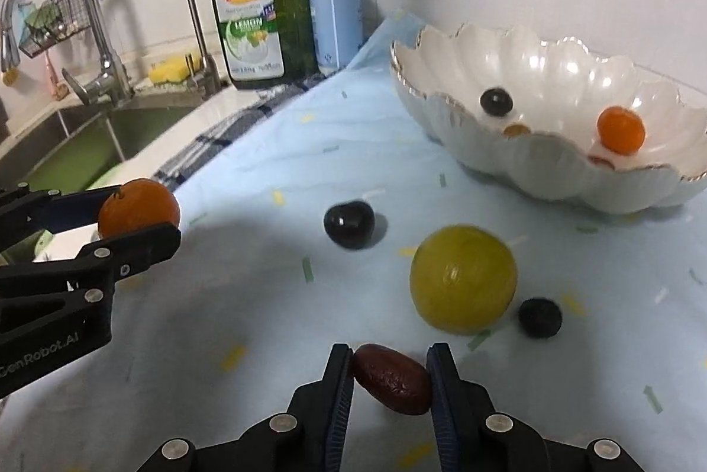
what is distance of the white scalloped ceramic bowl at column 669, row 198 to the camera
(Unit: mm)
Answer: 173 mm
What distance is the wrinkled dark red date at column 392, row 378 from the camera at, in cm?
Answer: 10.7 cm
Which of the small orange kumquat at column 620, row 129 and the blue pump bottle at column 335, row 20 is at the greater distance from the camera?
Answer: the blue pump bottle
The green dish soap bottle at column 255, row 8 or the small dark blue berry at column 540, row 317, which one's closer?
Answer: the small dark blue berry
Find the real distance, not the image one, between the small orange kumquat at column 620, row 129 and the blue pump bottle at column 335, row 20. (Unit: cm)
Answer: 31.1 cm
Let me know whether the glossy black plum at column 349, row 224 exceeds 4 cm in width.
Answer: no
